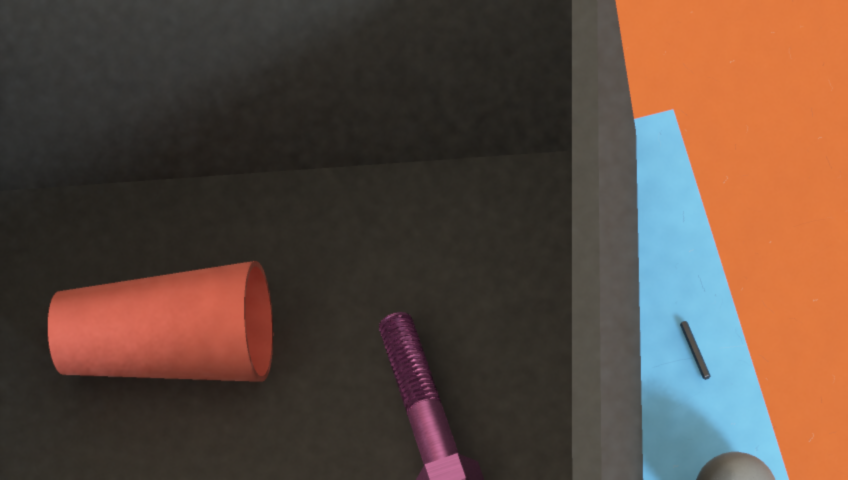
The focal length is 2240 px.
Operator: Would you say the spot at pixel (563, 394) sits under 170 centimetres away from the camera? (Y/N)
Robot: Y
Operator: Between the bolt at (424, 403) and the cup at (167, 326), what's the distance? Roughly is fine. Say it as you would aloud.
Robot: fifteen centimetres
Operator: I want to know how far the spot at pixel (103, 440) is from the spot at pixel (499, 278). Roughly is fine. Say it as you would aloud.
Robot: twenty-four centimetres
Operator: From where the camera stands, is the cup at (167, 326) or the spot at pixel (627, 32) closer?
Robot: the cup at (167, 326)
Operator: Tell me the distance between the spot at pixel (745, 436) and the spot at pixel (563, 394). Roughly is fine. Say it as you would aloud.
Robot: ten centimetres
Operator: Camera distance of the bolt at (424, 403)? Roughly is fine. Say it as you would aloud.
Robot: one hundred twenty centimetres
Operator: How far away from the viewer does the spot at pixel (745, 436) sit? Roughly is fine. Say it as you would aloud.
Robot: one hundred nineteen centimetres
